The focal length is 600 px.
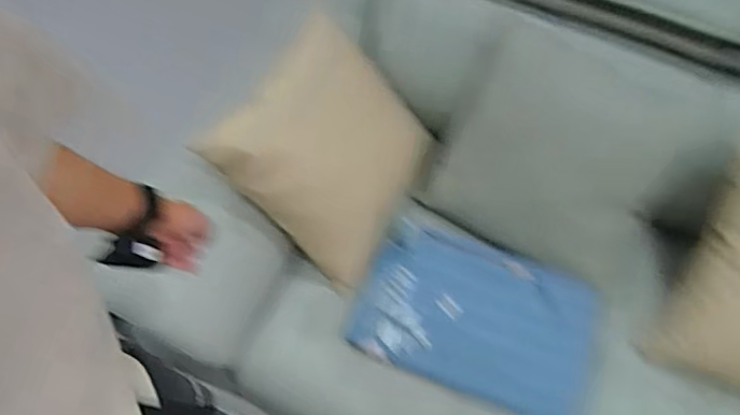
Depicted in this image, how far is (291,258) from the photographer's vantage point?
44.17 inches

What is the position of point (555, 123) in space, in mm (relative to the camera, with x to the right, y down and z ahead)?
(351, -160, 1162)

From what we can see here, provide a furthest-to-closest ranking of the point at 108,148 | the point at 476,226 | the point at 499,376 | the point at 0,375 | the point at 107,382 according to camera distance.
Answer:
the point at 476,226, the point at 499,376, the point at 108,148, the point at 107,382, the point at 0,375

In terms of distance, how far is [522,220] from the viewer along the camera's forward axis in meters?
1.154

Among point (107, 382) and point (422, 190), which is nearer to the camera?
point (107, 382)

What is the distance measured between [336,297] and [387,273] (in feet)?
0.353

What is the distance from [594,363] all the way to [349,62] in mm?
719

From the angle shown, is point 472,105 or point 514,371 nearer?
point 514,371

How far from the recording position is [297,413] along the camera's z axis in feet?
3.805

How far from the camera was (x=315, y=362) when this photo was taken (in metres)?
1.117

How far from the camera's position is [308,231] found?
1.055 metres

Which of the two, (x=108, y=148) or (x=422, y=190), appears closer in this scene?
(x=108, y=148)

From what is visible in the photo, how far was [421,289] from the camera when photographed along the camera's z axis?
114.1 centimetres

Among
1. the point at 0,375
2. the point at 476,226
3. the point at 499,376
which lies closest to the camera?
the point at 0,375

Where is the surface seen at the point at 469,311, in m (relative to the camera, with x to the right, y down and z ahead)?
(0.184, 0.194, 1.124)

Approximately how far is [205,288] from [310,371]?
0.259 metres

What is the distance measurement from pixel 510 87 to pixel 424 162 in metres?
0.221

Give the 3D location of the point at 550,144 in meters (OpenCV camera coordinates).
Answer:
(0.344, -0.120, 1.168)

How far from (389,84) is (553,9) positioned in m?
0.335

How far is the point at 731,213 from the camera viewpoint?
1.056m

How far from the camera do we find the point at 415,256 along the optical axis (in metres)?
1.174

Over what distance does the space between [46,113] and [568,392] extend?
904mm

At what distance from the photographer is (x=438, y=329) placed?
110.5 cm
